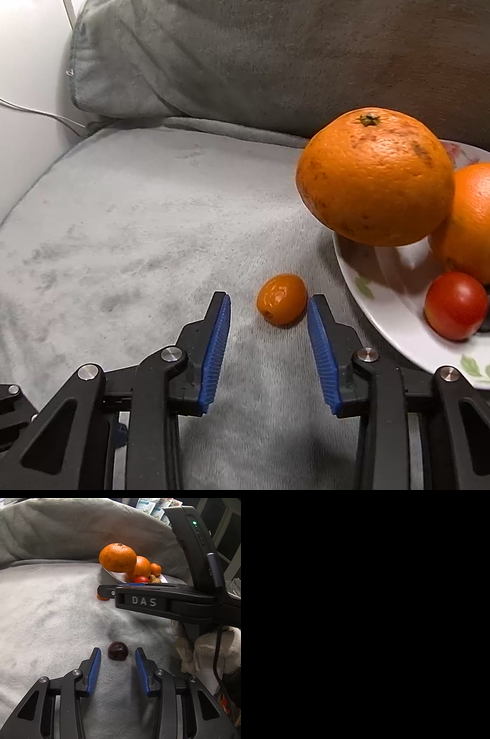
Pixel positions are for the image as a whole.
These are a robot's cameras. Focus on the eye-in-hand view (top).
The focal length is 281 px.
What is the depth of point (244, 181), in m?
0.226
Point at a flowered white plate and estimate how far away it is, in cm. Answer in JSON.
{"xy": [486, 371], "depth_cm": 8.2}
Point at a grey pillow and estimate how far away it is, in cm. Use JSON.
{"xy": [309, 34], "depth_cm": 16.5}
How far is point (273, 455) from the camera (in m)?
0.097
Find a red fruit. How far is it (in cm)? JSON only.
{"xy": [454, 304], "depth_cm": 9.9}
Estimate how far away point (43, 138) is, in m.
0.311
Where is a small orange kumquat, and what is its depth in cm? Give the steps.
Pixel: (280, 298)
Endpoints: (264, 318), (303, 280)
Size in pixels = √((303 - 264)² + (318 - 280)²) = 54 px
Actual size ≈ 2.8 cm
Distance = focal length × actual size / size in pixels = 281 × 2.8 / 54 = 14.6 cm
